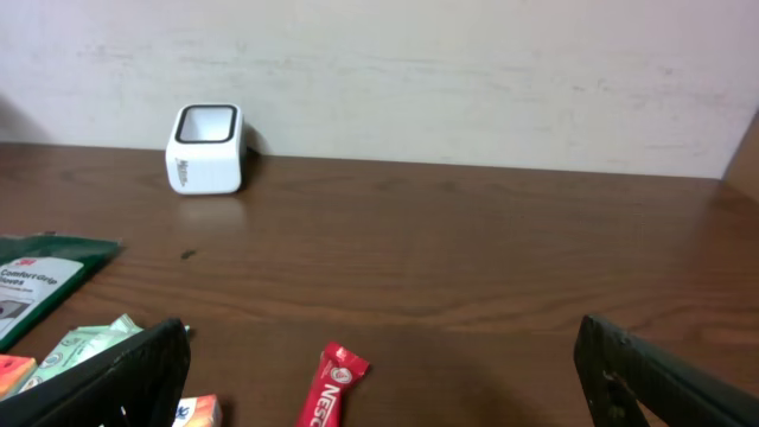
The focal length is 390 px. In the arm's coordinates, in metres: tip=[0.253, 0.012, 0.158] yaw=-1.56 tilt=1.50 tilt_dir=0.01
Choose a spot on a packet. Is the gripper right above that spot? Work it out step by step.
Packet: pixel (49, 262)
Going straight down, the gripper lands: below the image
Error right in the image ≈ -0.296 m
Error up in the image ≈ 0.214 m
Image right, in the arm's axes = (cos(yaw), sin(yaw)) = (cos(-1.56), sin(-1.56)) = (0.011, -1.000)
Image up, in the arm's axes = (-sin(yaw), cos(yaw)) = (1.000, 0.011)
Move = error right × image right + error up × image up = -0.296 × (0.011, -1.000) + 0.214 × (1.000, 0.011) = (0.211, 0.298) m
Target = tip + move = (0.253, 0.012) + (0.211, 0.298) = (0.464, 0.310) m
Distance to move = √(0.211² + 0.298²) = 0.365 m
Lined up (within 0.02 m)? 0.365 ≥ 0.02, so no
